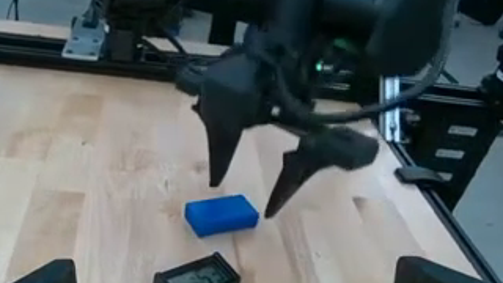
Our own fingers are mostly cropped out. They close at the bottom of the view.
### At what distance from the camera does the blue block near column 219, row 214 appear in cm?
46.6 centimetres

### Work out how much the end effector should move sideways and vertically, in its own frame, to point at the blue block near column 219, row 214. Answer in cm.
1.8 centimetres right and 12.7 centimetres down

